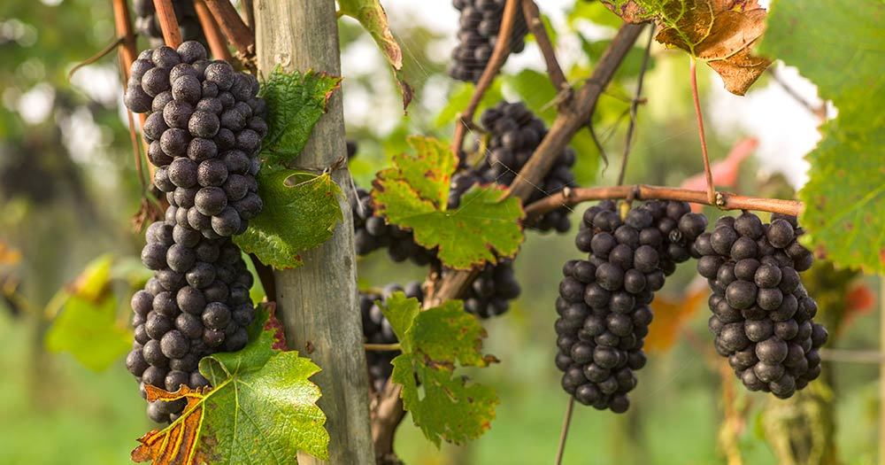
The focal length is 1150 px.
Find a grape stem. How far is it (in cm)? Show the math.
Position in the image: (658, 195)
Endpoints: (531, 203), (802, 203)
Size in pixels = 802 - 531 = 271 px
Real size ≈ 15.3 cm
Distance from the camera = focal length × real size / size in pixels = 1150 × 15.3 / 271 = 64.9 cm
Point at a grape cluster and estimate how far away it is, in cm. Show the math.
Position in the image: (196, 214)
Endpoints: (173, 419), (202, 47)
Size in pixels = √((202 - 173)² + (419 - 47)²) = 373 px
Real size ≈ 18.7 cm
Distance from the camera = focal length × real size / size in pixels = 1150 × 18.7 / 373 = 57.7 cm
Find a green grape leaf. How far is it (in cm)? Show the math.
Position in the image: (437, 368)
Endpoints: (416, 299), (464, 441)
Size in pixels = √((464 - 416)² + (441 - 299)²) = 150 px
Real size ≈ 8.8 cm
Distance from the camera = focal length × real size / size in pixels = 1150 × 8.8 / 150 = 67.5 cm
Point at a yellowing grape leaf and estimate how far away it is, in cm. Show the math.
Position in the image: (432, 215)
Endpoints: (386, 169), (515, 252)
Size in pixels = √((515 - 386)² + (252 - 169)²) = 153 px
Real size ≈ 9.4 cm
Distance from the camera = focal length × real size / size in pixels = 1150 × 9.4 / 153 = 70.7 cm
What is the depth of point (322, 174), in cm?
59.7
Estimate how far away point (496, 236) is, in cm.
69.5
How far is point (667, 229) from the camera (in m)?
0.649
